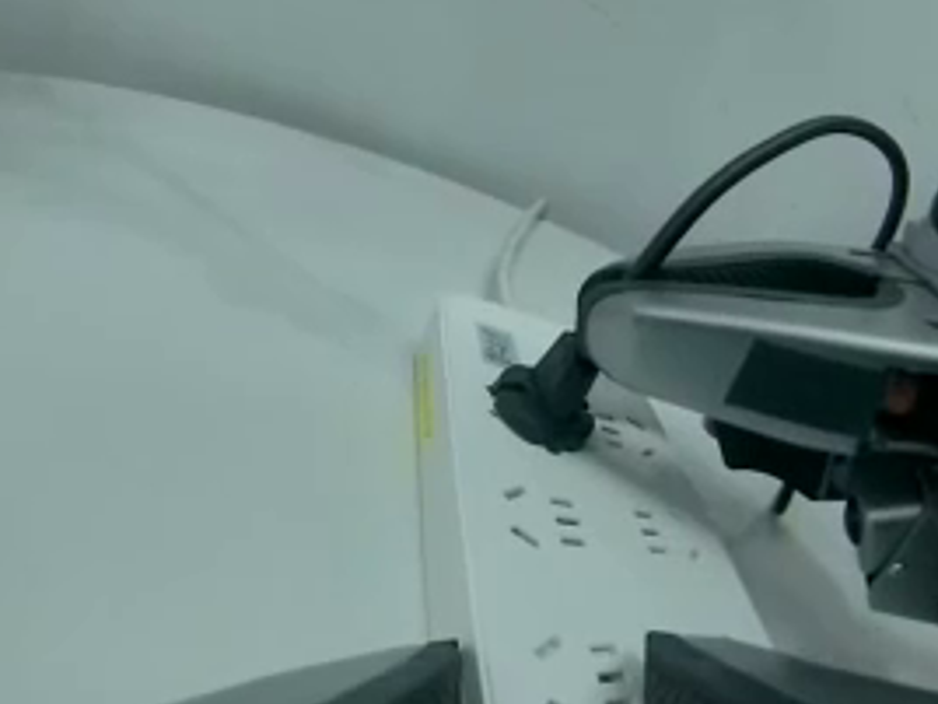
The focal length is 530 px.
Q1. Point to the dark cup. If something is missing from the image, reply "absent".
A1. absent

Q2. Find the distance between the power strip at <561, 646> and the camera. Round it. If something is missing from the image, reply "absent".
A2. 0.11 m

